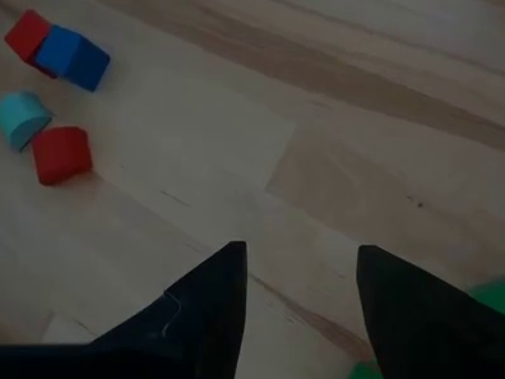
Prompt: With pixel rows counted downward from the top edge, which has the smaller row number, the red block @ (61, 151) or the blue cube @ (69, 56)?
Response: The blue cube.

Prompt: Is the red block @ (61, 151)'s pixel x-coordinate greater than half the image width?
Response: No.

